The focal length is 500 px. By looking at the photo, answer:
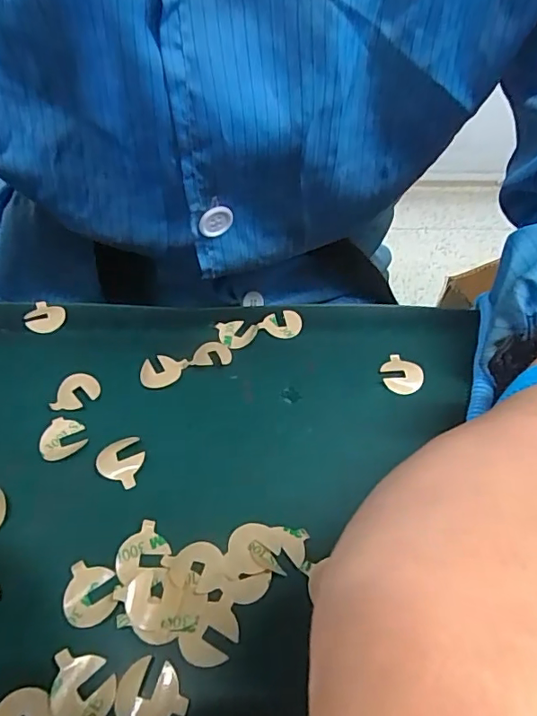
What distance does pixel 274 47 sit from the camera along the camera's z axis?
0.21 meters

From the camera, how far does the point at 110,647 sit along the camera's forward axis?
0.15 metres

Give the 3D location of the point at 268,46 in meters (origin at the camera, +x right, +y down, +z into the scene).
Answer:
(0.000, -0.130, 0.209)

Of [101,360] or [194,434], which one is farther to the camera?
[101,360]

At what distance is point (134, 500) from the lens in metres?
0.18

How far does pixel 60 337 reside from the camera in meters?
0.23

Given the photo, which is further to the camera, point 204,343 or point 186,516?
point 204,343

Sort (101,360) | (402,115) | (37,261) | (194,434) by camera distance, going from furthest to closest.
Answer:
(37,261), (402,115), (101,360), (194,434)

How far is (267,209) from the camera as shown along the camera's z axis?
0.28m

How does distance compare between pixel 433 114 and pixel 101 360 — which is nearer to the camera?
pixel 101 360

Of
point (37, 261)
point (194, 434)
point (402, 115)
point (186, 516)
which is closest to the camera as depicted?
point (186, 516)

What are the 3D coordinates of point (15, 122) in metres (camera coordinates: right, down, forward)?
(-0.121, -0.113, 0.240)

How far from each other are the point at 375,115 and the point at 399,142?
2.7 centimetres

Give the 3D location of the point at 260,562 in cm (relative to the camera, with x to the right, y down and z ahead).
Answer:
(-0.2, 6.6, 16.3)

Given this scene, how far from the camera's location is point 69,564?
0.534 ft

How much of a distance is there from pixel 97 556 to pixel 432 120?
26.2cm

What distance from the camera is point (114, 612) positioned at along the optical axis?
0.506 feet

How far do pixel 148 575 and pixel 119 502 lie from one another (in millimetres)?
29

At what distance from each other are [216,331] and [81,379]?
0.203 ft

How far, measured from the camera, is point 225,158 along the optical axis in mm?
241

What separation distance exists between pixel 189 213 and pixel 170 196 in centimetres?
1.3

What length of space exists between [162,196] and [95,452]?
142 millimetres

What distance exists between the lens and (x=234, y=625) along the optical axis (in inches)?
5.99
